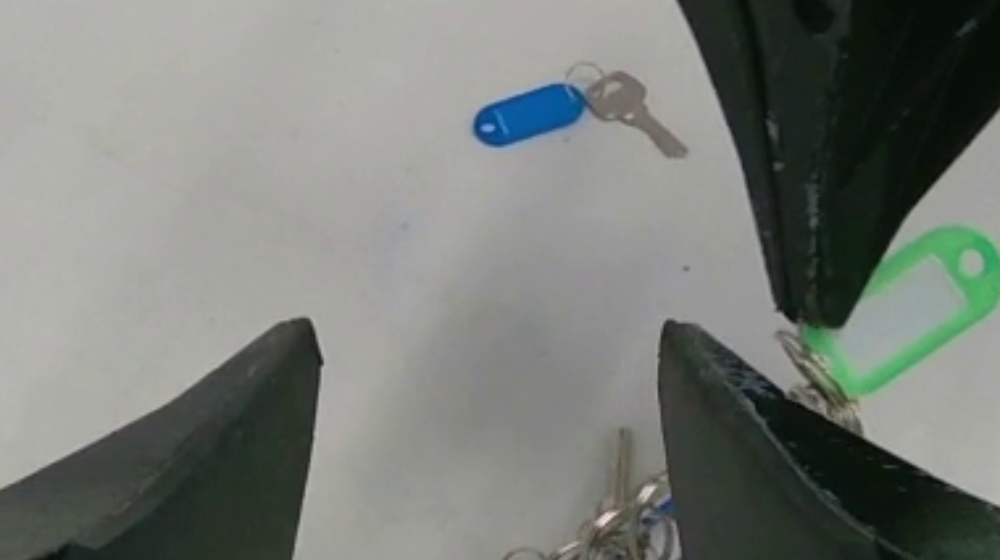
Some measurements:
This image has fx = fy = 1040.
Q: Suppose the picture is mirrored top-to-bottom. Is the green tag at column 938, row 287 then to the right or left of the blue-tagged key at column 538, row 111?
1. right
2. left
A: 1
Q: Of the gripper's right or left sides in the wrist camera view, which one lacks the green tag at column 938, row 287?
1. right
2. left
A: 2
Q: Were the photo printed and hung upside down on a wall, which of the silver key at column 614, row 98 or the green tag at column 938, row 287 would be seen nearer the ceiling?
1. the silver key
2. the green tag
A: 2
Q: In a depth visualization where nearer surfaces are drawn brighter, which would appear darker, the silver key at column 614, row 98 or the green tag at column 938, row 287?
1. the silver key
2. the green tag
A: 1
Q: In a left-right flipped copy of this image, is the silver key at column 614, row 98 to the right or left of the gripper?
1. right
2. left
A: 2
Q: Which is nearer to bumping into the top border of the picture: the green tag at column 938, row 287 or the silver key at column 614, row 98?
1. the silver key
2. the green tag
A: 1
